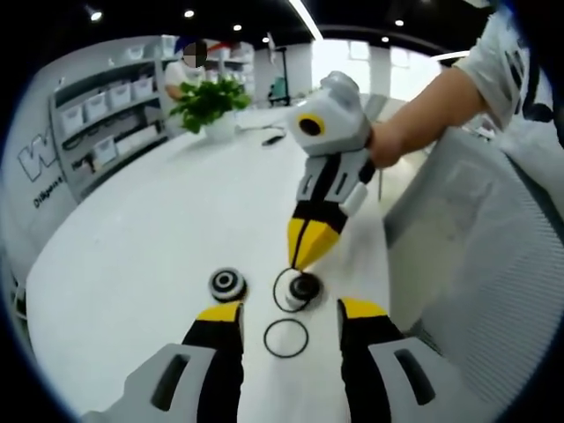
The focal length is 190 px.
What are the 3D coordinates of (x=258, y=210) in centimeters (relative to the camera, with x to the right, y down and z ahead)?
(-5.2, -1.2, 32.2)

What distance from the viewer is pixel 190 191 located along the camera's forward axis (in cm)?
39.8

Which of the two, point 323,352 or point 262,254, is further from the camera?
point 262,254

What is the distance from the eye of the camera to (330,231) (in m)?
0.159

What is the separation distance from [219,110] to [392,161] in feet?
2.241

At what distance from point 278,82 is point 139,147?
1781mm

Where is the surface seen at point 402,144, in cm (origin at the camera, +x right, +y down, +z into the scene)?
(14.3, -9.2, 19.5)

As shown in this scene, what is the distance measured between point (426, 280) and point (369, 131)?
1.149m

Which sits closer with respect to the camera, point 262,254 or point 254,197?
point 262,254

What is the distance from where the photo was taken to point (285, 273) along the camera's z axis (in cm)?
22.0

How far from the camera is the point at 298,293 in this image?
177 mm

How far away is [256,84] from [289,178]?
5.091 metres

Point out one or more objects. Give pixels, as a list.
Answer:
- loose ring [287, 339]

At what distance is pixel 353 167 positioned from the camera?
16.2 cm

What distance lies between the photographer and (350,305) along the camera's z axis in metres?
0.094

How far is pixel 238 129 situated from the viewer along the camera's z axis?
0.875 metres

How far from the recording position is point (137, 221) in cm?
32.0

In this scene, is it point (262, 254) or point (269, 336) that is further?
point (262, 254)
